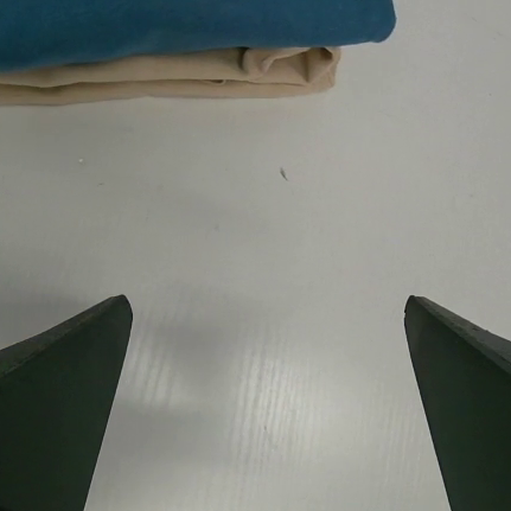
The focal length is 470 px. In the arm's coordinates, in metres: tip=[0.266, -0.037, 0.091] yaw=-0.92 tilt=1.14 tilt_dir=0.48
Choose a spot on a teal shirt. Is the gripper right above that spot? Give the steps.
Teal shirt: pixel (125, 11)
Going straight down, the gripper lands at: (209, 325)
Gap right in the picture ≈ -0.050 m
Gap up in the picture ≈ 0.121 m
Picture right, in the arm's axes = (cos(yaw), sin(yaw)) = (cos(-0.92), sin(-0.92)) = (0.606, -0.796)
Picture up, in the arm's axes = (-sin(yaw), cos(yaw)) = (0.796, 0.606)
Move = gap right × picture right + gap up × picture up = -0.050 × (0.606, -0.796) + 0.121 × (0.796, 0.606) = (0.066, 0.113) m
Goal = tip + move = (0.266, -0.037) + (0.066, 0.113) = (0.332, 0.076) m
Distance to move = √(0.066² + 0.113²) = 0.131 m
Lined up (within 0.02 m)? 0.131 ≥ 0.02, so no
